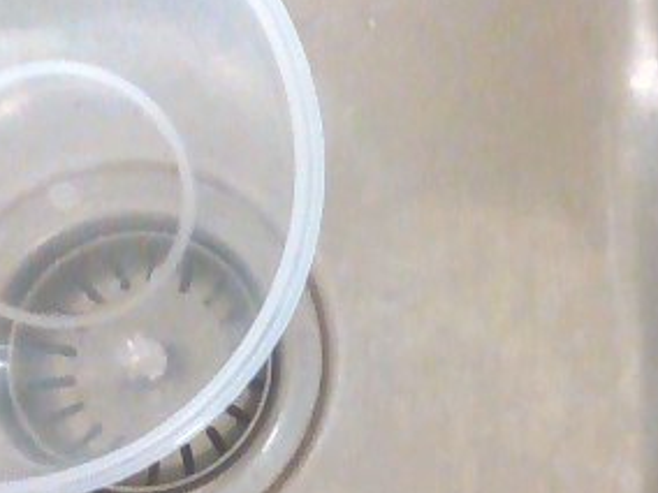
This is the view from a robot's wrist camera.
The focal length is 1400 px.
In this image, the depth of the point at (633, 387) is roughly 16.2 inches.
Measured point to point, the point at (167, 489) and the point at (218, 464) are 0.7 inches apart.
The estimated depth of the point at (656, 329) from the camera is 16.3 inches.
